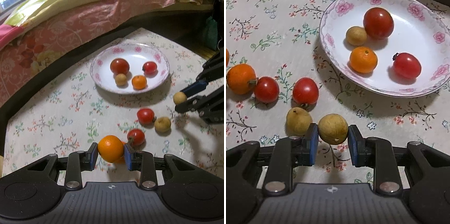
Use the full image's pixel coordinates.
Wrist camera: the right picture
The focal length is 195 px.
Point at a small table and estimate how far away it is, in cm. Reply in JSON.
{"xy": [267, 11], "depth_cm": 29.0}
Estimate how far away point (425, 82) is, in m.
0.21
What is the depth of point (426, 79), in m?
0.22
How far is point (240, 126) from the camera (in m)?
0.20
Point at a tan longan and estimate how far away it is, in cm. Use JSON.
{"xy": [332, 128], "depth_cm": 13.3}
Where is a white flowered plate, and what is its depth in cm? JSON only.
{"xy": [440, 38], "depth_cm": 24.1}
